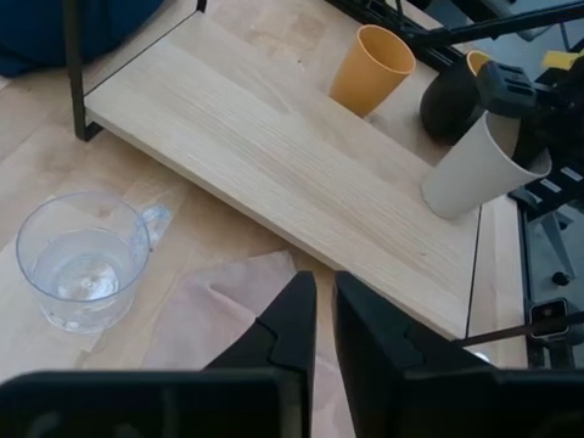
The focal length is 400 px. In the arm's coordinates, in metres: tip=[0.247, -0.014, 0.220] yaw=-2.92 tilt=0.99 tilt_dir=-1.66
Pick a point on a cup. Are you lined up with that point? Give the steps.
Cup: at (481, 164)
Where the gripper would land if lowered straight down: (173, 404)
Error right in the picture ≈ 0.220 m
Error up in the picture ≈ 0.195 m
Picture right, in the arm's axes = (cos(yaw), sin(yaw)) = (cos(-2.92), sin(-2.92)) = (-0.976, -0.220)
Picture up, in the arm's axes = (-sin(yaw), cos(yaw)) = (0.220, -0.976)
Move = error right × picture right + error up × picture up = 0.220 × (-0.976, -0.220) + 0.195 × (0.220, -0.976) = (-0.172, -0.239) m
Goal = tip + move = (0.247, -0.014) + (-0.172, -0.239) = (0.075, -0.253) m
Length of the move = √((-0.172)² + (-0.239)²) = 0.294 m
Lined up (within 0.02 m)? 0.294 ≥ 0.02, so no
